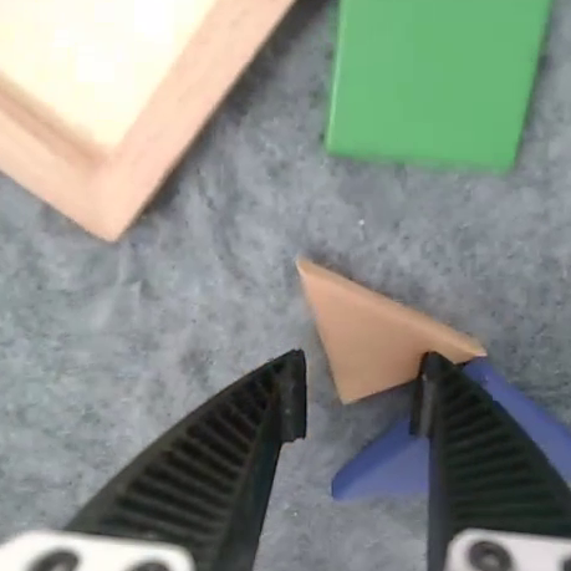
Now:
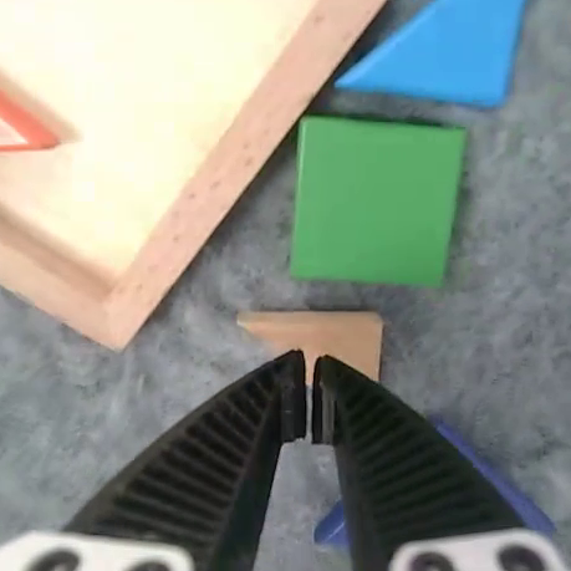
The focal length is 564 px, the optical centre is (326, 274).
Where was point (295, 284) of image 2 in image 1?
[328, 171]
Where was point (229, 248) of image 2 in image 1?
[249, 119]
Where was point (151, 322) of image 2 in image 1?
[151, 211]
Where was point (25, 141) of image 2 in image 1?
out of view
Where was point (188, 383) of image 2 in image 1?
[194, 294]
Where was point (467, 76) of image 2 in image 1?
out of view
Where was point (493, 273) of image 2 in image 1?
[568, 166]
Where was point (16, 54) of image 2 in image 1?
out of view
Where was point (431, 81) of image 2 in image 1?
out of view
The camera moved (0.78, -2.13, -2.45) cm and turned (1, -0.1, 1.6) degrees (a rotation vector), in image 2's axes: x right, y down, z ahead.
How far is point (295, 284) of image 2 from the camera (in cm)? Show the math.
Same point in image 1: (328, 171)
Lens distortion: small
Corrected for the turn = (328, 171) rotated by (-1, 0.1, -1.6) degrees = (326, 181)
Parallax in y = 181 - 284 = -103 px
Pixels from centre = 181 - 274 = -93 px
Depth = (focal length × move down - pixels from centre × move ahead) / parallax = (564 × (-2.13) - (-93) × (-2.45)) / (-103) = (-1201.32 - 227.85) / (-103) = -1429.17 / (-103) = 13.9 cm
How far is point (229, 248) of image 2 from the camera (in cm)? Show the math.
Same point in image 1: (249, 119)
Lens distortion: small
Corrected for the turn = (249, 119) rotated by (-1, 0.1, -1.6) degrees = (246, 132)
Parallax in y = 132 - 248 = -116 px
Pixels from centre = 132 - 274 = -142 px
Depth = (focal length × move down - pixels from centre × move ahead) / parallax = (564 × (-2.13) - (-142) × (-2.45)) / (-116) = (-1201.32 - 347.9) / (-116) = -1549.22 / (-116) = 13.4 cm
